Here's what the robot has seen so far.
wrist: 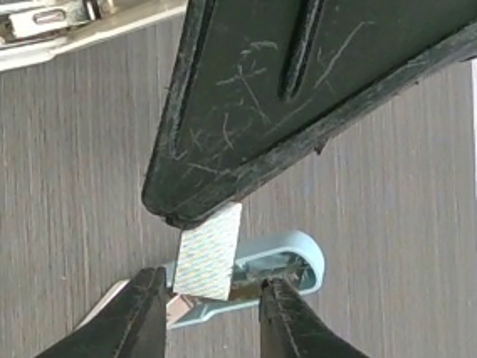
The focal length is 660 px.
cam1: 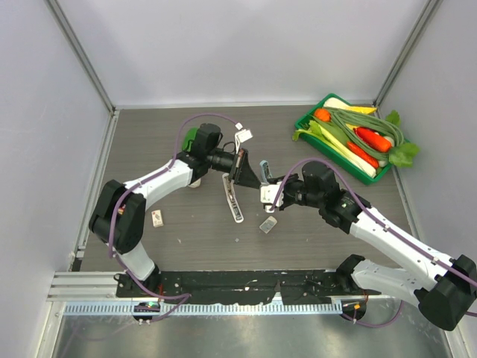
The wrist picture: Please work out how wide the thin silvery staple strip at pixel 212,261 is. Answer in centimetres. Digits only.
1.2

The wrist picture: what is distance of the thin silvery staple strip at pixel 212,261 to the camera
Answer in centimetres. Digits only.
14.2

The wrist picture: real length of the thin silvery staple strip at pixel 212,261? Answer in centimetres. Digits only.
1.8

